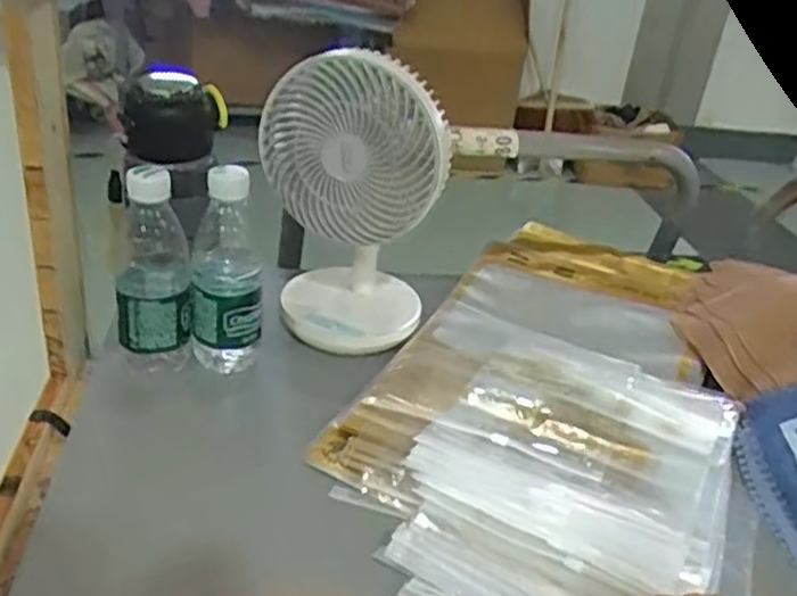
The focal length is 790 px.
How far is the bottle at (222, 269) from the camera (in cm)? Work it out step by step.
Endpoints: (226, 165), (226, 374)
Real size ≈ 17.6 cm
Size in the image = 374 - 165 = 209 px
Depth = focal length · real size / size in the image = 790 · 17.6 / 209 = 66.5 cm
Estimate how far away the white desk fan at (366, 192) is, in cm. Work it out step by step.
Endpoints: (355, 47), (355, 354)
Real size ≈ 27.0 cm
Size in the image = 354 - 47 = 307 px
Depth = focal length · real size / size in the image = 790 · 27.0 / 307 = 69.5 cm
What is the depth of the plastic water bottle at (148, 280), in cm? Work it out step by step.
Endpoints: (148, 164), (153, 371)
Real size ≈ 17.1 cm
Size in the image = √((153 - 148)² + (371 - 164)²) = 207 px
Depth = focal length · real size / size in the image = 790 · 17.1 / 207 = 65.3 cm
